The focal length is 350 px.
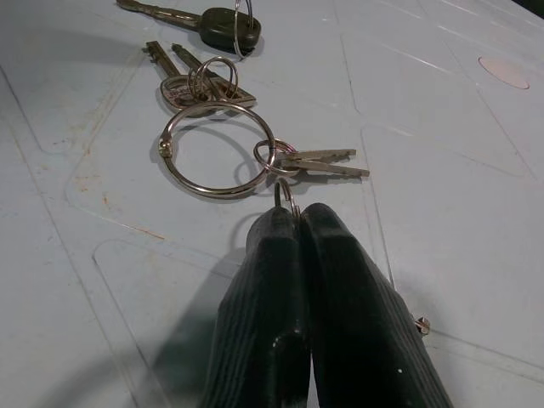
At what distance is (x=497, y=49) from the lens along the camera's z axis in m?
0.319

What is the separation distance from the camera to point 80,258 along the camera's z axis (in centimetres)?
9.3

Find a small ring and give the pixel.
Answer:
[287, 194]

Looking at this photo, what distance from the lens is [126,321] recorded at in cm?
8.6

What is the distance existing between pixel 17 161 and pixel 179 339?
0.241 ft

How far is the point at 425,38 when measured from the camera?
280 mm

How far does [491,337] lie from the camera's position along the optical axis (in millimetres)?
116

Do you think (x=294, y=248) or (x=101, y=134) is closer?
(x=294, y=248)

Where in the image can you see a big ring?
[217, 150]

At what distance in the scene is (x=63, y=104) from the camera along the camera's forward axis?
0.125m

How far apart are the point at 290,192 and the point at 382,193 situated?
0.143 feet

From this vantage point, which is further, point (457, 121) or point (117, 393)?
point (457, 121)

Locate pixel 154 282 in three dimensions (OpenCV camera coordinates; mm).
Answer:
(-33, 23, 95)

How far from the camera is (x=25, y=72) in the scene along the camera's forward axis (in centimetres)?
12.9

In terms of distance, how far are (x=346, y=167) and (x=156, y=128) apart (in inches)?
2.97

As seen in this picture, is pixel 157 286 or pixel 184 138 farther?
pixel 184 138

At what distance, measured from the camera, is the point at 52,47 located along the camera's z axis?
0.467ft

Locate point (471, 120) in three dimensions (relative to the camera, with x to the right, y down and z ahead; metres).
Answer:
(0.120, -0.047, 0.212)

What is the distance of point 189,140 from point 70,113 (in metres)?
0.042
